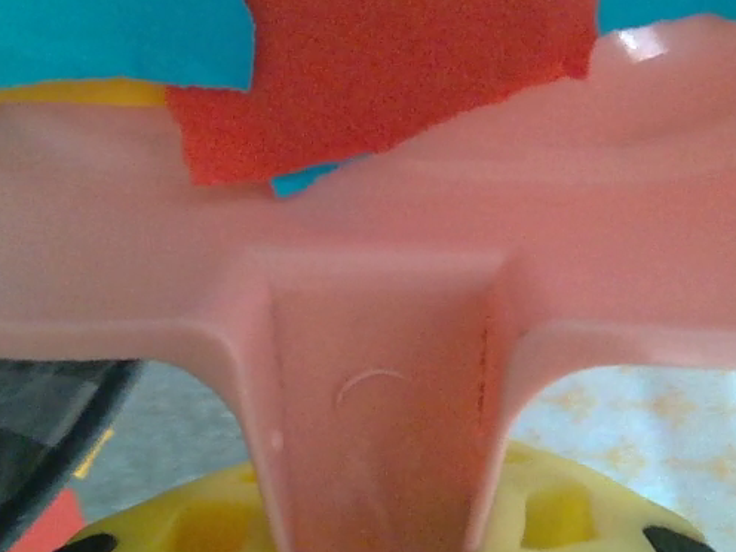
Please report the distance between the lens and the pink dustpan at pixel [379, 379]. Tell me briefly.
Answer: About 6.4 cm from the camera.
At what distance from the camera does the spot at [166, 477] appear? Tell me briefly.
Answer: About 45.7 cm from the camera.
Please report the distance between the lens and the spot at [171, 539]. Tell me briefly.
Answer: Approximately 6.7 cm.
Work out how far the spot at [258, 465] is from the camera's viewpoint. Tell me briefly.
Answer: 6.1 cm.
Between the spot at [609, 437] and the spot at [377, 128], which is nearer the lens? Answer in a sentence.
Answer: I'd say the spot at [377, 128].
